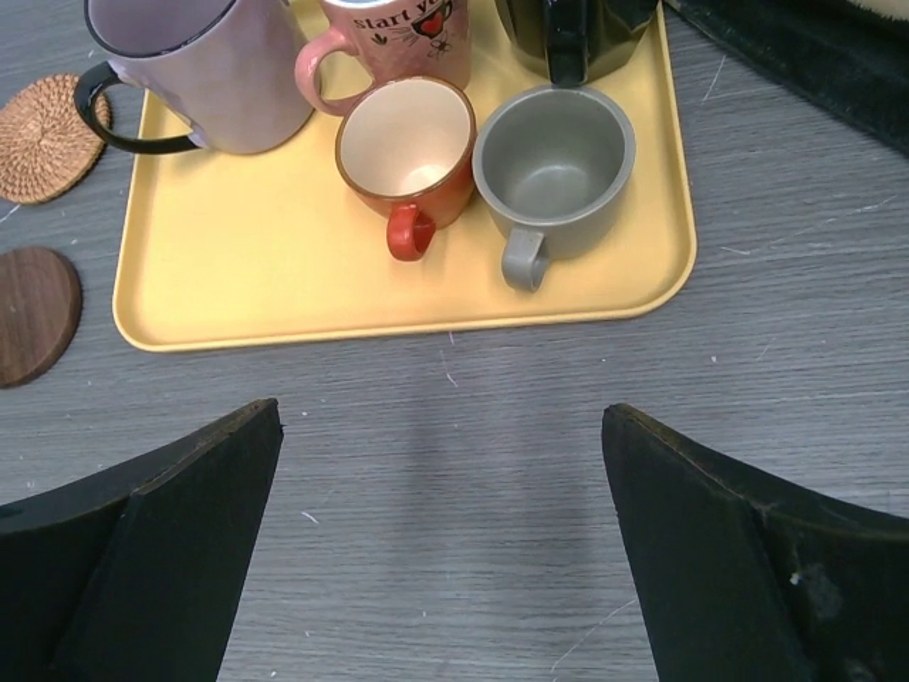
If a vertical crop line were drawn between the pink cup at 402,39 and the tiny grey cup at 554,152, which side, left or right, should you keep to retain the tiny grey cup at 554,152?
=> right
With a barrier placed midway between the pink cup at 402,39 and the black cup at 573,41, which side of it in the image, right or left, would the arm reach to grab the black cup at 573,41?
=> right
